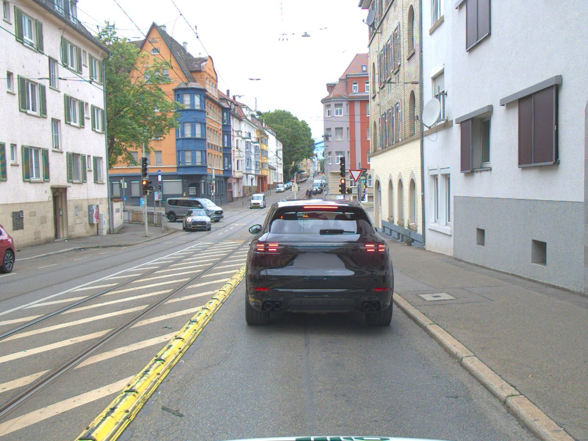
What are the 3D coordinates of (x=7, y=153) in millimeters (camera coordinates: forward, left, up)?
(25150, 11948, 2683)

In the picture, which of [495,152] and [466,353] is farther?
[495,152]

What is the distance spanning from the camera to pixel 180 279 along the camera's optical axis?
1373cm

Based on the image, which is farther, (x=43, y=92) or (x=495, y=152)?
(x=43, y=92)

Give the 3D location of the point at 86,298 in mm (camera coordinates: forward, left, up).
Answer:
(11048, 3809, -1363)

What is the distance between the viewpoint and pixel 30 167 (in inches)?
1065

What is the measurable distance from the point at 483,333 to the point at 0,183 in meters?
22.6

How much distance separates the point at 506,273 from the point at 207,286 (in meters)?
6.25

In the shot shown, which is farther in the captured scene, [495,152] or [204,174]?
[204,174]

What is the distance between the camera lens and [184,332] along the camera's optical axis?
7.32m

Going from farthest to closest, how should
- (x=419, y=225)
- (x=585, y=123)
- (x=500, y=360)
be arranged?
(x=419, y=225) → (x=585, y=123) → (x=500, y=360)

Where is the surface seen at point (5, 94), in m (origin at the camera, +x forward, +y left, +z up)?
(25.03, 11.99, 5.01)

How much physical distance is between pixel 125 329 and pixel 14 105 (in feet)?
69.3

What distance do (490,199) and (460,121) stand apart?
2603mm

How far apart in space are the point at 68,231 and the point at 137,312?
952 inches

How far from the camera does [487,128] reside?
14.7 meters

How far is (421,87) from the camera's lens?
20537 millimetres

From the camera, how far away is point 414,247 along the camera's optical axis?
21.9 metres

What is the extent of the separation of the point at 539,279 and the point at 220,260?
10527 millimetres

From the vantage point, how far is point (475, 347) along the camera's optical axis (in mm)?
6309

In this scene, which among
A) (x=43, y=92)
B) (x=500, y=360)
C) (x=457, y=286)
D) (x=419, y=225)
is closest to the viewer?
(x=500, y=360)

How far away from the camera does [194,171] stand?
74568 millimetres

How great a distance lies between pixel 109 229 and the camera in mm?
38099
